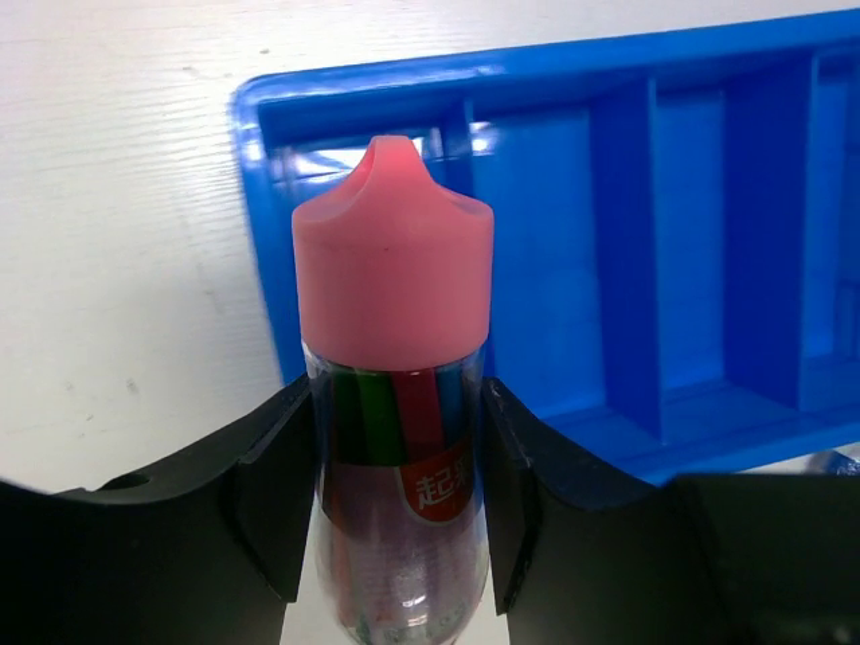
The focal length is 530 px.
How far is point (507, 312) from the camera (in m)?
0.30
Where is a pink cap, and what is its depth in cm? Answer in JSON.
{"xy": [393, 247], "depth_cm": 9.3}
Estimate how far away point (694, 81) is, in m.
0.26
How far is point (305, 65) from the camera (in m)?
0.26
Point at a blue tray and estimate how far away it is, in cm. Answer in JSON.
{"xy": [676, 328], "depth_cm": 32.0}
